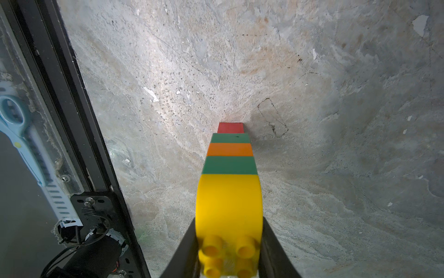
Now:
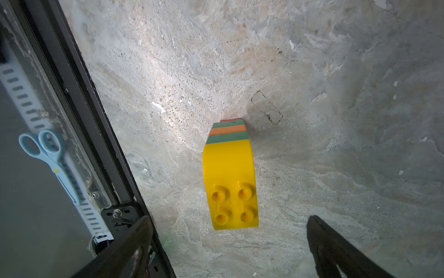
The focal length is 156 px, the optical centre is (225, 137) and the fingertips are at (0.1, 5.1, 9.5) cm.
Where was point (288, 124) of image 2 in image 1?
[292, 139]
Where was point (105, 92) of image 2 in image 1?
[87, 64]
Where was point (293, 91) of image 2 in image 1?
[304, 105]
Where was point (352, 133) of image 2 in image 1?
[353, 159]
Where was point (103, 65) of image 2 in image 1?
[87, 31]
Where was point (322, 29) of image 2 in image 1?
[350, 44]
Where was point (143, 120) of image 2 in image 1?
[130, 106]
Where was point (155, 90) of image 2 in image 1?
[149, 74]
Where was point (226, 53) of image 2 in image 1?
[240, 48]
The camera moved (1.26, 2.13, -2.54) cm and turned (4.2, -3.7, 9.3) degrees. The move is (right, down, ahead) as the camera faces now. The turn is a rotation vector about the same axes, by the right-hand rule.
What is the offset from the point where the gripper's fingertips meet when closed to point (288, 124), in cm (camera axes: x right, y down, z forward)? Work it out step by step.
In image 1: (292, 139)
Lens distortion: small
With the camera's turn undone = (292, 139) rotated by (-4.2, 3.7, -9.3) degrees = (305, 139)
Shift in x = 305 - 288 = 17 px
Pixels from centre = 305 - 225 = 80 px
Depth = (focal length * move right - pixels from centre * move ahead) / shift = (156 * 1.26 - 80 * (-2.54)) / 17 = (196.56 - (-203.2)) / 17 = 399.76 / 17 = 23.5 cm
Right of the camera: about 9.4 cm
Down from the camera: about -1.8 cm
From the fingertips = (right, down, depth) - fingertips = (9.4, -1.8, 23.5) - (0.1, 5.1, 9.5) = (9.3, -6.9, 14.0) cm
Between the fingers? no
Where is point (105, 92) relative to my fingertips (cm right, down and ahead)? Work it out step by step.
In image 1: (87, 64)
Lens distortion: small
With the camera's turn undone = (87, 64) rotated by (-4.2, 3.7, -9.3) degrees = (99, 101)
Shift in y = 101 - 92 = 9 px, too small to triangulate
Depth by eye: about 23.3 cm
Right of the camera: about -18.1 cm
Down from the camera: about -6.2 cm
From the fingertips = (right, down, depth) - fingertips = (-18.1, -6.2, 23.3) - (0.1, 5.1, 9.5) = (-18.2, -11.3, 13.8) cm
Between the fingers? no
